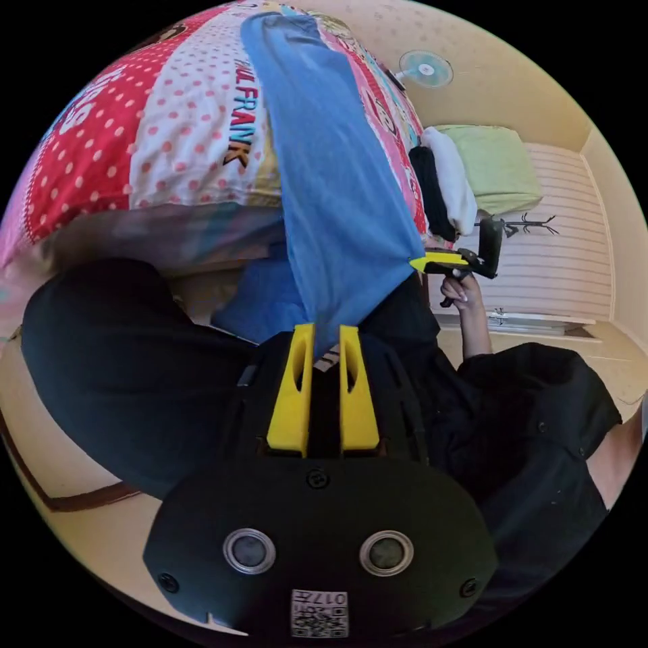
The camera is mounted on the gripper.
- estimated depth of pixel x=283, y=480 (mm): 45
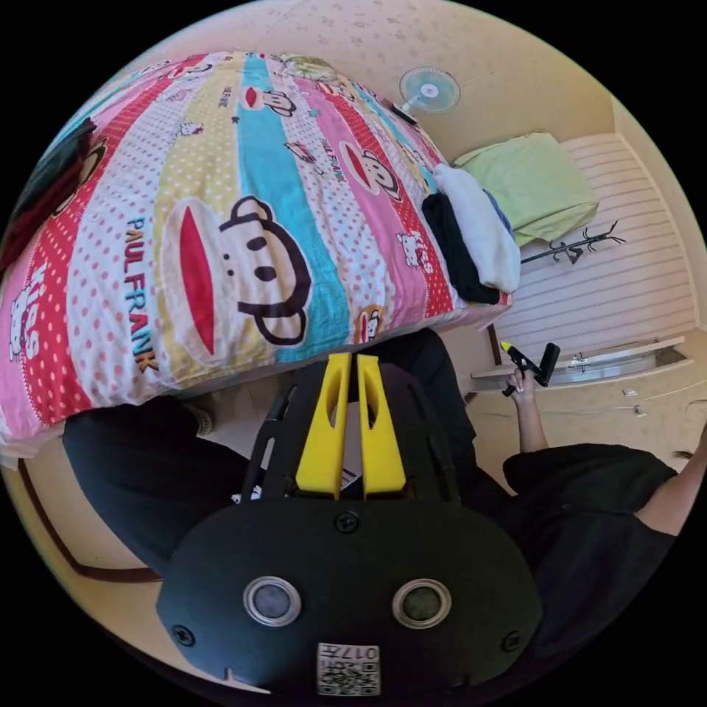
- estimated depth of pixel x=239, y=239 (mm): 192
